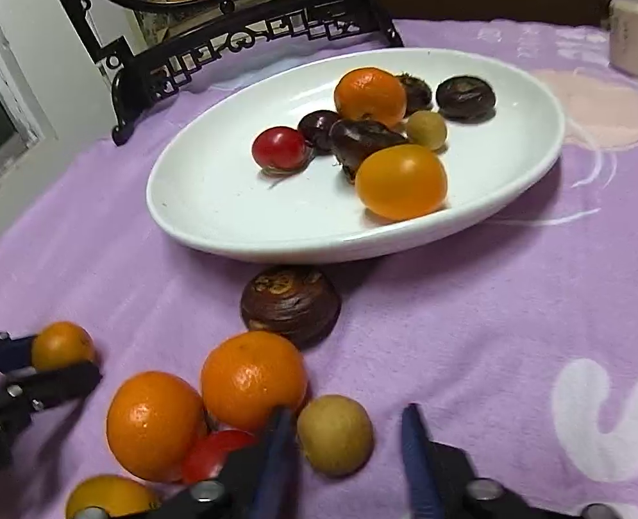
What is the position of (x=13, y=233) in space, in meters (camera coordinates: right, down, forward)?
(-0.405, -0.052, 0.409)

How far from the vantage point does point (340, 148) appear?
0.19 m

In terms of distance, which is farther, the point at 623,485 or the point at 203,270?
the point at 203,270

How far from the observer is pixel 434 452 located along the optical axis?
0.284ft

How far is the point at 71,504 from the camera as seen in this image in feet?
0.33

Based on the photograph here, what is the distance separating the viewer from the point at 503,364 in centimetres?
12.5

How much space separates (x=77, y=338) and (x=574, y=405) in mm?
222

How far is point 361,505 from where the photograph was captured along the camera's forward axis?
105 mm

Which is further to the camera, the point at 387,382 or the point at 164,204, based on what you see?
the point at 164,204

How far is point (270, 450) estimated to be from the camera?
0.305ft

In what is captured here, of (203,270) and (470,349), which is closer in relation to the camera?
(470,349)

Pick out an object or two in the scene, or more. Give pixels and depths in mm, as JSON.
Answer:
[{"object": "little tan fruit", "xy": [336, 435], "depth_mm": 107}, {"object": "red fruit", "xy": [213, 454], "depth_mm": 104}, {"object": "dark brown round fruit", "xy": [290, 304], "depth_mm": 149}, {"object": "white plate", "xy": [223, 218], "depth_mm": 224}]

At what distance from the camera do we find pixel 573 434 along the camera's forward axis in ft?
0.32

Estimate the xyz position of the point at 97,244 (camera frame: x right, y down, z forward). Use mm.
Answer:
(-174, -18, 278)

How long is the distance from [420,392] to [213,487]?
0.259ft

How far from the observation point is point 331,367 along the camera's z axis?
0.14m

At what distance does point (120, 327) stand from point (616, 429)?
23.4cm

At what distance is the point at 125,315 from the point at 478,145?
226 millimetres
